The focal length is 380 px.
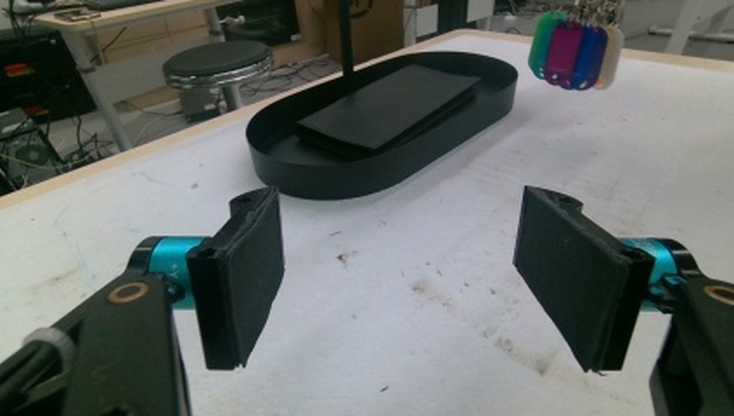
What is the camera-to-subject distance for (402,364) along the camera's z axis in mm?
172

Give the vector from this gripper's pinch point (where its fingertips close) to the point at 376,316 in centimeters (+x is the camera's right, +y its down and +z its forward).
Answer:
(-0.5, 4.8, 8.1)

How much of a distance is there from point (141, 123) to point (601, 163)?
226.7 centimetres

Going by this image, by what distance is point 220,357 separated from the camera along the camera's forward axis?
7.6 centimetres

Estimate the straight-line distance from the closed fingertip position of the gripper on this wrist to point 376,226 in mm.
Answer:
138

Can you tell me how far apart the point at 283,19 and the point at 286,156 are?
2710 mm

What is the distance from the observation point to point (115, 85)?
1.500m

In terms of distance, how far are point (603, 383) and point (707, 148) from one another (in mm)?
252

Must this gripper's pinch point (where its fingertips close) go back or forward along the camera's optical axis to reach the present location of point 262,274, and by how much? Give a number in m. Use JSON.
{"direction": "back", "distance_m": 0.023}

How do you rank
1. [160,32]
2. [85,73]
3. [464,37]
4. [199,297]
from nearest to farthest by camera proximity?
[199,297] < [464,37] < [85,73] < [160,32]

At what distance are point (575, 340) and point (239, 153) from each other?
322 millimetres

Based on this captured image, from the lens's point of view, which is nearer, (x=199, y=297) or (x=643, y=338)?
(x=199, y=297)

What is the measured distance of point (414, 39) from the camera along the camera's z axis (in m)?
2.161

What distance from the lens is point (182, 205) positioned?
288mm

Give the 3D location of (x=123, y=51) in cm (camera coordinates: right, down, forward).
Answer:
(-114.3, -73.7, 174.9)

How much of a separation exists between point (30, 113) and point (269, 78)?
1299 mm

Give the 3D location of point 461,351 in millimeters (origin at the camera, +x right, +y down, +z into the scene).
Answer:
(44, 67, 176)

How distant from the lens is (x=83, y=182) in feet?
1.072

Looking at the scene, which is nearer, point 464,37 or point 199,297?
point 199,297

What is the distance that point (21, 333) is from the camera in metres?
0.202

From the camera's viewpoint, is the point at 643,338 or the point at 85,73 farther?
the point at 85,73

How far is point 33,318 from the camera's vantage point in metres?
0.209

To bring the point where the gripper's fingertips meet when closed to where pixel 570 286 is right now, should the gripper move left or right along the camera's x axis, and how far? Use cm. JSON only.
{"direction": "right", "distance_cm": 3.6}

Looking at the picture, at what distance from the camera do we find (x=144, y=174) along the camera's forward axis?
33.0 cm

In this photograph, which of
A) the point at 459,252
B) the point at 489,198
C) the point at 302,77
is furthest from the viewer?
the point at 302,77

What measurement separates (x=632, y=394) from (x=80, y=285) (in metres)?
0.296

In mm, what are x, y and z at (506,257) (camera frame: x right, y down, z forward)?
(82, 29, 221)
